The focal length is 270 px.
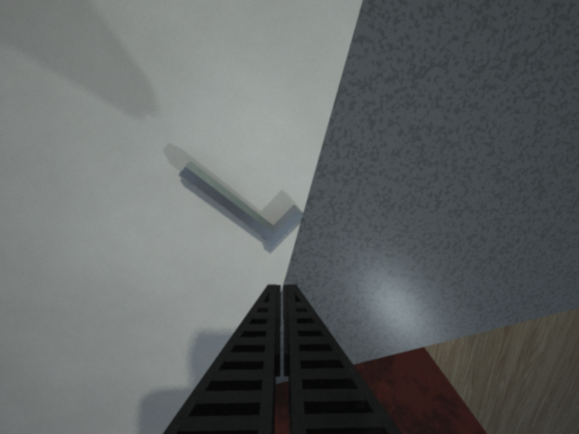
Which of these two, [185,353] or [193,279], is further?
[185,353]

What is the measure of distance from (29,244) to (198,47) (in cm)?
12.9

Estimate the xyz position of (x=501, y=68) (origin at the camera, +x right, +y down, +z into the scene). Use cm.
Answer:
(11.1, -7.8, 14.2)

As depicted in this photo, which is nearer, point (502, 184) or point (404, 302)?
point (502, 184)

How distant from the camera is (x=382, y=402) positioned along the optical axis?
515 millimetres

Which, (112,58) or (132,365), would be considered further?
(132,365)

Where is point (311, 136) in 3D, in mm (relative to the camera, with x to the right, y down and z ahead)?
(11, -42, 140)

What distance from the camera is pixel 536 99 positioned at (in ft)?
0.499

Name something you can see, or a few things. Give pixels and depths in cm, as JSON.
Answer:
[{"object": "hex key", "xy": [240, 206], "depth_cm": 14.1}]

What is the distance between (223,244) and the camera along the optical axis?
15.7cm

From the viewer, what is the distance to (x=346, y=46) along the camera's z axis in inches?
4.94

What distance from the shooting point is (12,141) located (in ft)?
0.391

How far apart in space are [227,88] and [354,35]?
63mm

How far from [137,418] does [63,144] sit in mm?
201

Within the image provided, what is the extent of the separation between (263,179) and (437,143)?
0.327 feet

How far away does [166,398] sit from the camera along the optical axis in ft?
0.657

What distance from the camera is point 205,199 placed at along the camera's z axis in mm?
144

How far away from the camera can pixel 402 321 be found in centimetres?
20.9
